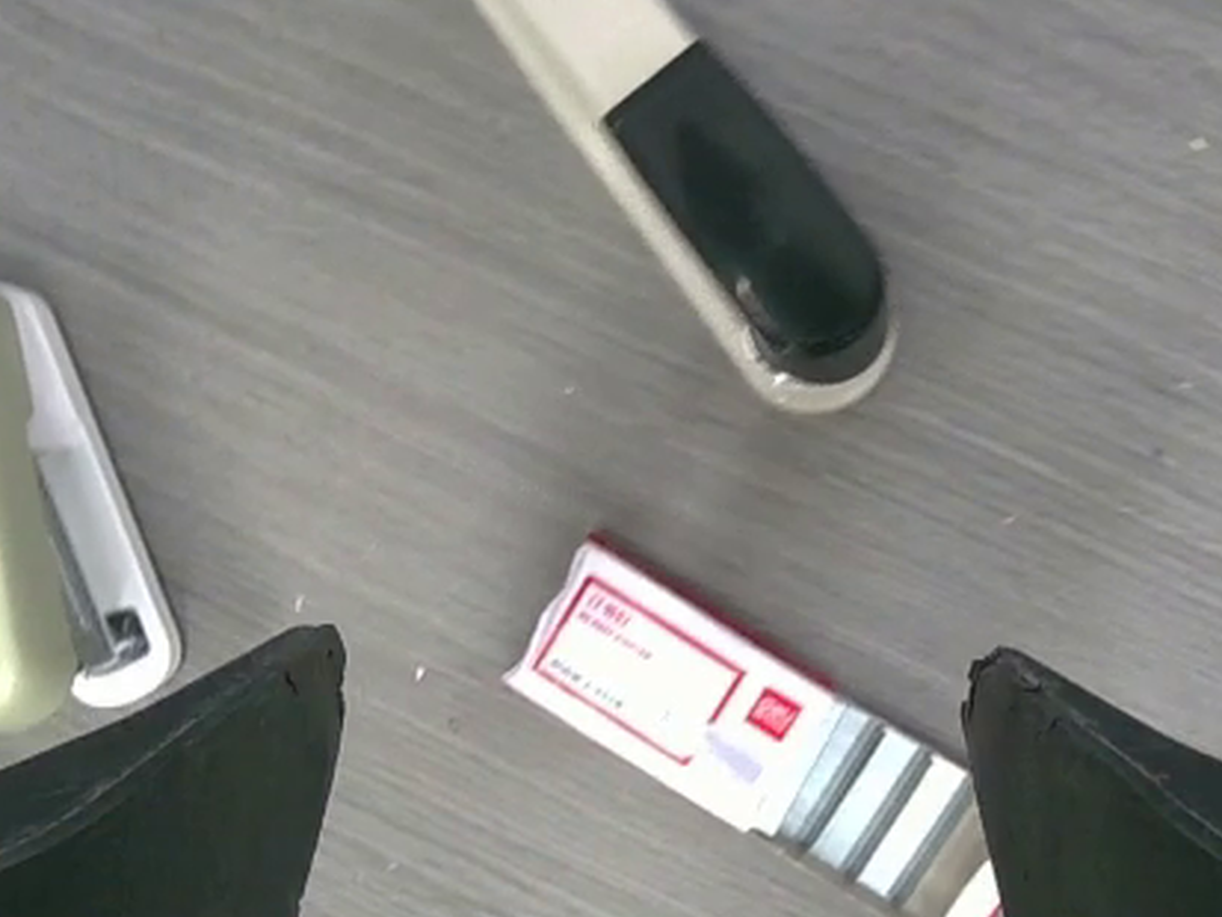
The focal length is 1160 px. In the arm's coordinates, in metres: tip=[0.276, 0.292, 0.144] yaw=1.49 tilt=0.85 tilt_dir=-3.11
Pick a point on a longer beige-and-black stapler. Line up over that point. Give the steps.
Longer beige-and-black stapler: pixel (637, 102)
Where the gripper would land: (724, 588)
Offset right in the picture ≈ -0.013 m
Offset up in the picture ≈ 0.095 m
Picture right, in the arm's axes = (cos(yaw), sin(yaw)) = (cos(1.49), sin(1.49)) = (0.081, 0.997)
Picture up, in the arm's axes = (-sin(yaw), cos(yaw)) = (-0.997, 0.081)
Move = offset right × picture right + offset up × picture up = -0.013 × (0.081, 0.997) + 0.095 × (-0.997, 0.081) = (-0.096, -0.005) m
Goal = tip + move = (0.276, 0.292) + (-0.096, -0.005) = (0.180, 0.287) m
Length of the move = √((-0.096)² + (-0.005)²) = 0.096 m
Lined up before moving (within 0.02 m)? 0.096 ≥ 0.02, so no
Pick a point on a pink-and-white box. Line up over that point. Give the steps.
Pink-and-white box: pixel (682, 678)
Where the gripper would land: (724, 588)
Offset right in the picture ≈ -0.009 m
Offset up in the picture ≈ -0.021 m
Picture right, in the arm's axes = (cos(yaw), sin(yaw)) = (cos(1.49), sin(1.49)) = (0.081, 0.997)
Picture up, in the arm's axes = (-sin(yaw), cos(yaw)) = (-0.997, 0.081)
Move = offset right × picture right + offset up × picture up = -0.009 × (0.081, 0.997) + (-0.021) × (-0.997, 0.081) = (0.020, -0.011) m
Goal = tip + move = (0.276, 0.292) + (0.020, -0.011) = (0.296, 0.281) m
Length of the move = √(0.020² + (-0.011)²) = 0.023 m
Lined up before moving (within 0.02 m)? 0.023 ≥ 0.02, so no
